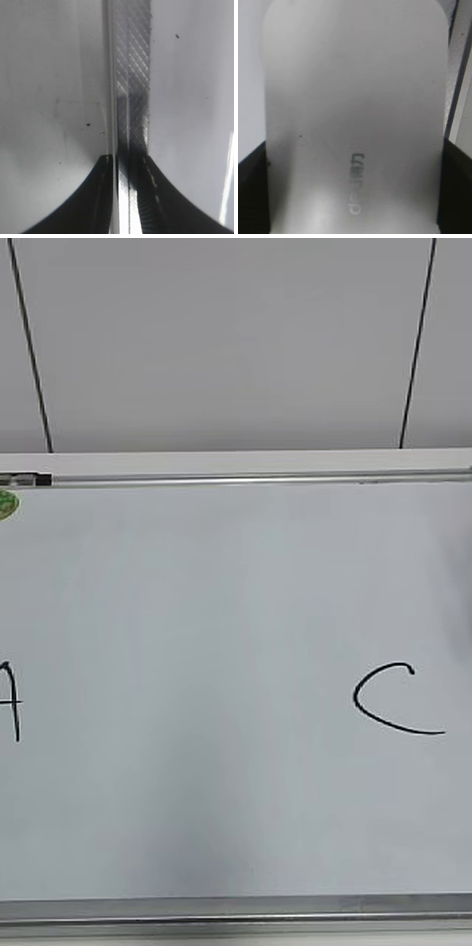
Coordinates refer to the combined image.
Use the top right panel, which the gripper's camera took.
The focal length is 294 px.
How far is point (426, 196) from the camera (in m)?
0.11
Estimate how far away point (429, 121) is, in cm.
10.3
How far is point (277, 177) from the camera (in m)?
0.10
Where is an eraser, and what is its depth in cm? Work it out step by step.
Position in the image: (355, 82)
Endpoints: (266, 117), (443, 117)
Size in the image = 443 − 266 = 177 px
Physical size ≈ 6.2 cm
Distance = focal length × physical size ÷ size in the image = 294 × 6.2 ÷ 177 = 10.3 cm
